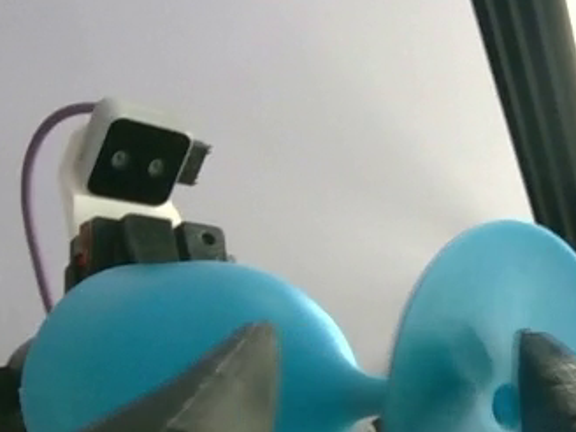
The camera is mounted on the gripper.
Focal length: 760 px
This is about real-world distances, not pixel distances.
1. I want to know how far the spot at pixel 276,18 is from the spot at pixel 46,2. Answer in a sentence.
The direct distance between the spot at pixel 276,18 and the spot at pixel 46,2 works out to 0.223 m.
2. Tell me the distance between the camera and the spot at pixel 46,2. Answer in a sentence.
Relative to the camera, the spot at pixel 46,2 sits at a depth of 0.750 m.
3. I want to know how far the spot at pixel 460,34 is from the camera. Answer in a sentence.
The image puts the spot at pixel 460,34 at a depth of 0.904 m.
4. Which one is more in the foreground, the spot at pixel 339,71 or the spot at pixel 564,4? Answer in a sentence.
Comparing the spot at pixel 339,71 and the spot at pixel 564,4, the smaller distance from the camera belongs to the spot at pixel 339,71.
5. Camera-wise, the spot at pixel 11,232 or the spot at pixel 118,183, which is closer? Answer in a sentence.
When the spot at pixel 11,232 and the spot at pixel 118,183 are compared by distance to the camera, the closer is the spot at pixel 118,183.
6. Could you estimate how far the spot at pixel 276,18 is from the camera? Answer in a sentence.
The camera is separated from the spot at pixel 276,18 by 0.825 m.
